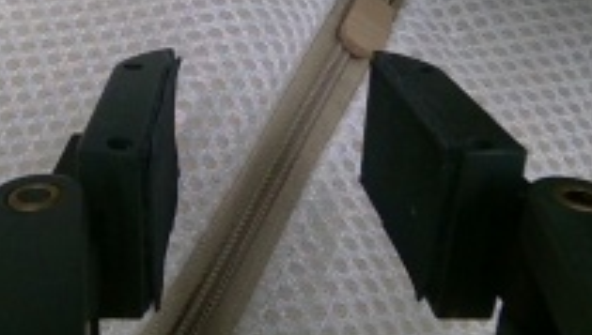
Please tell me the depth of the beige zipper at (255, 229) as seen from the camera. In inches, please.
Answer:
It's roughly 5 in from the lens.
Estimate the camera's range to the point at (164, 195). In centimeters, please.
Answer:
About 8 cm from the camera.
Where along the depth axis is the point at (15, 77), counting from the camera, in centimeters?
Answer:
Approximately 12 cm.
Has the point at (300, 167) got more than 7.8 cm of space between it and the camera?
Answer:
yes
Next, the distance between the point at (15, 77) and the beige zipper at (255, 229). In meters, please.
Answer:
About 0.06 m, straight-line.
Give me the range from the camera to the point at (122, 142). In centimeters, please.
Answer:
About 7 cm.
